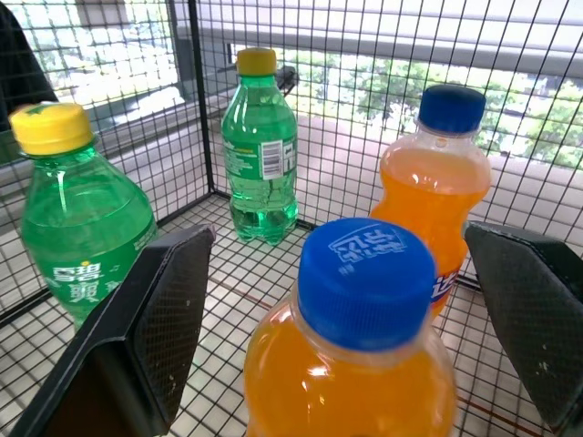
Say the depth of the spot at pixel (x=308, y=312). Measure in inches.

3.1 inches.

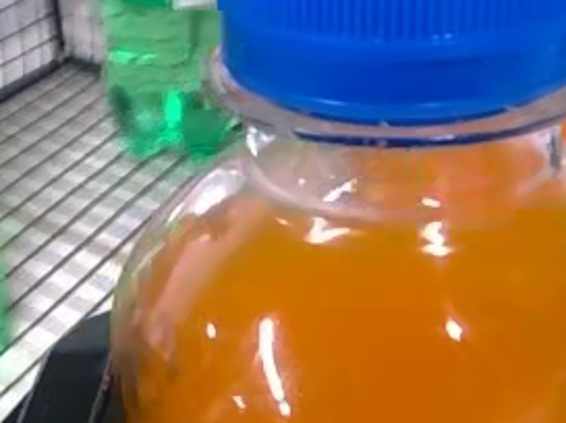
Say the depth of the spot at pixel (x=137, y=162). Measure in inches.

13.9 inches.

